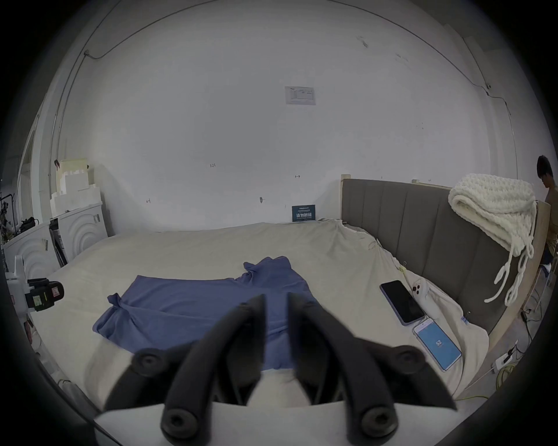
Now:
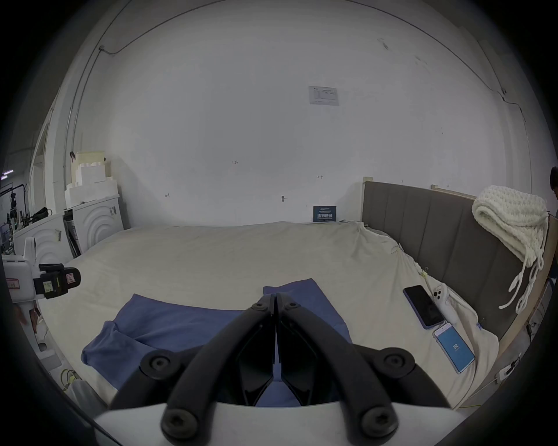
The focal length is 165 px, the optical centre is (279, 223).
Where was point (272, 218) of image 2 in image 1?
[252, 219]
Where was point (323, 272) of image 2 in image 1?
[297, 270]
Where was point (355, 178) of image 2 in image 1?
[333, 176]
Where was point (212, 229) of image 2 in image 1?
[192, 233]
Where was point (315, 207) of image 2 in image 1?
[293, 207]
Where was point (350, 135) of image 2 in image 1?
[327, 134]
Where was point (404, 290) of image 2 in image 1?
[381, 286]
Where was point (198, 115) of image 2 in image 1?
[177, 119]
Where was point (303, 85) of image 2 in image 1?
[280, 86]
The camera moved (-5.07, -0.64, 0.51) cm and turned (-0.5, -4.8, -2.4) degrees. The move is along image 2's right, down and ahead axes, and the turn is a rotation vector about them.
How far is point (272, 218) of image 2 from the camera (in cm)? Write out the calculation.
In image 1: (252, 219)
Lens distortion: small
Without the rotation = (252, 219) rotated by (0.5, 4.8, 2.4) degrees = (266, 217)
Parallax in x = 266 - 272 = -6 px, too small to triangulate
Depth by eye ≈ 122.2 cm
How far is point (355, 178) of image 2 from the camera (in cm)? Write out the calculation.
In image 1: (333, 176)
Lens distortion: too large to triangulate
Depth by eye ≈ 112.4 cm
